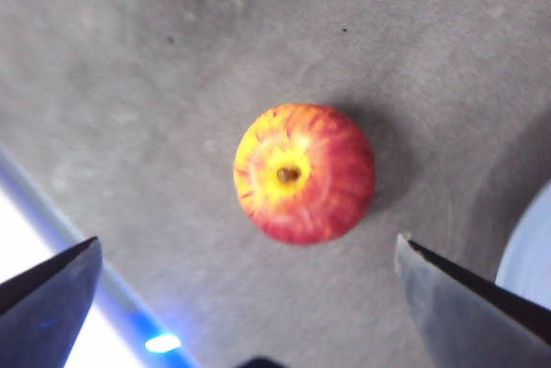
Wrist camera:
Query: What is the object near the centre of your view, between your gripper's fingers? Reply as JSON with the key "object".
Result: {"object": "apple"}
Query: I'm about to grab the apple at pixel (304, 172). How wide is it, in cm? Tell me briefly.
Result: Roughly 6.9 centimetres.
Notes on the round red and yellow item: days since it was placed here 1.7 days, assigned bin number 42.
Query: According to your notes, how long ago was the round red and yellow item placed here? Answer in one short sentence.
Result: It was placed here 1.7 days ago.
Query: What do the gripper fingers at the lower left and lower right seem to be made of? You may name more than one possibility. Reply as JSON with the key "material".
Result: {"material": "plastic or metal"}
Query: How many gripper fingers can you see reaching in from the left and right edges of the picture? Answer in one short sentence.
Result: I can see two gripper fingers.
